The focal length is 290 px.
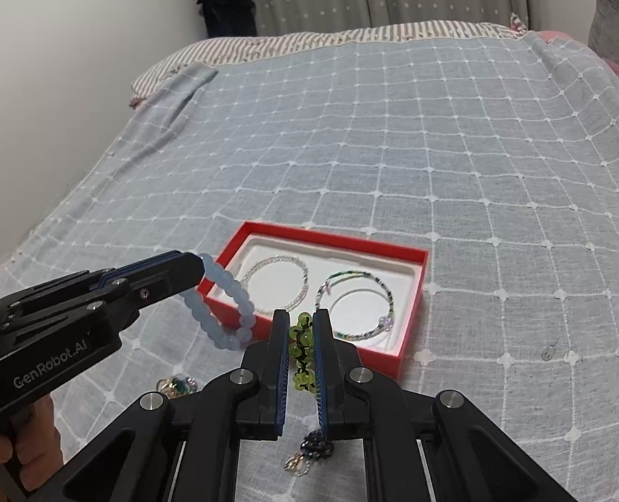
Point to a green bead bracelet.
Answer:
(304, 345)

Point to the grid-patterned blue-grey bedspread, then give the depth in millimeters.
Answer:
(454, 159), 402 millimeters

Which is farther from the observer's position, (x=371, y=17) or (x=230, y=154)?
(x=371, y=17)

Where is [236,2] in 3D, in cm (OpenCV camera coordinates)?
(-54.8, -191.5, 160.6)

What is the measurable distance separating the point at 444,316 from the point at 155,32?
2.176m

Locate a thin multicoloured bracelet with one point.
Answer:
(359, 277)

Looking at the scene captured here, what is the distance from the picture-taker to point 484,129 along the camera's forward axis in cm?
42.4

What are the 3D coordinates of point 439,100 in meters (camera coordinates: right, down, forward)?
(0.263, -0.301, 0.497)

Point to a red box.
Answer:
(409, 303)

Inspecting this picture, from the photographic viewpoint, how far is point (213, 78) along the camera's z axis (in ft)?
2.698

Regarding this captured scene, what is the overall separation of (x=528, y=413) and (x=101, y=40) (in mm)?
2063

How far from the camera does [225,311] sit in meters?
0.245

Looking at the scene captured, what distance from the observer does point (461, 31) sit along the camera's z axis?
581 mm

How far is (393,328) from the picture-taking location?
208mm

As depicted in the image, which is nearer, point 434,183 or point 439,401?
point 439,401

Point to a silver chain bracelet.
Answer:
[273, 265]

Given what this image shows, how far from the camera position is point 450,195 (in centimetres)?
34.8

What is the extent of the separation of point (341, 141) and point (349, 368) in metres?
0.469

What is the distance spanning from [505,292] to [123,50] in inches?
78.67

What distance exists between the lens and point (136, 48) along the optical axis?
125.4 centimetres

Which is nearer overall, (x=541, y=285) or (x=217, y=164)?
(x=541, y=285)

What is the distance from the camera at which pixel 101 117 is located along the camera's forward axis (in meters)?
1.163

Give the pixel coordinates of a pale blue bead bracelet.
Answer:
(228,303)
